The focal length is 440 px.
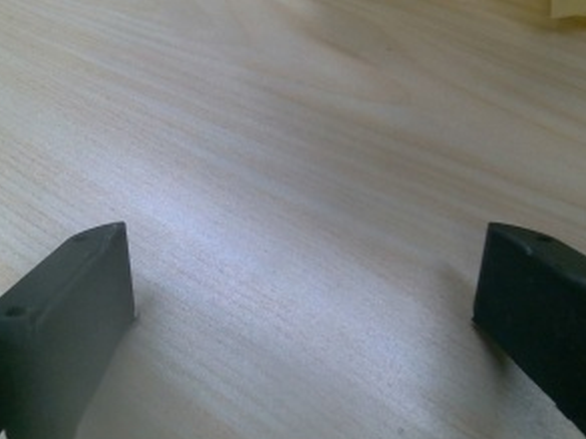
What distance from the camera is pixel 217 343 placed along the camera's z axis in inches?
3.85

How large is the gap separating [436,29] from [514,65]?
28 millimetres

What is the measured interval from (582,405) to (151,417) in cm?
7.8

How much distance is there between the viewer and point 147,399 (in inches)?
3.59

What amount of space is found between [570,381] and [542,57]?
0.117 metres

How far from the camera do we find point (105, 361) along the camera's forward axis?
7.5 cm

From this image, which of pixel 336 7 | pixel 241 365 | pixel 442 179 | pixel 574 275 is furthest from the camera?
pixel 336 7

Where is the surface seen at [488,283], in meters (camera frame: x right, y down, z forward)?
(0.038, 0.013, 0.089)

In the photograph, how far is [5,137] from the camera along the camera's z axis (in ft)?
0.399

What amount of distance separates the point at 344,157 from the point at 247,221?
0.034 m

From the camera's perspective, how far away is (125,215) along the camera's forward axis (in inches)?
4.39

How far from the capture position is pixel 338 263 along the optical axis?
0.358ft

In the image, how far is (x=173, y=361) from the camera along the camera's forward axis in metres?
0.095

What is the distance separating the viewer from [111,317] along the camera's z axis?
7.7cm

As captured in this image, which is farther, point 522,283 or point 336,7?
point 336,7

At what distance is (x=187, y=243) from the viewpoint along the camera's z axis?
10.9 centimetres

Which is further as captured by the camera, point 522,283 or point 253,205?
point 253,205

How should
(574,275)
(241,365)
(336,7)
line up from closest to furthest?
(574,275) → (241,365) → (336,7)

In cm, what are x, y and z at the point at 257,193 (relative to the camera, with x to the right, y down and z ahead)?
(-1.0, -0.7, 11.7)

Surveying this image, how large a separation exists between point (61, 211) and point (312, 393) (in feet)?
0.257

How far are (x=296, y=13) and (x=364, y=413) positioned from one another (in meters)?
0.130

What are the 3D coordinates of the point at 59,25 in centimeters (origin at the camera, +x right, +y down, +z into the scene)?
(-8.1, -6.8, 14.6)
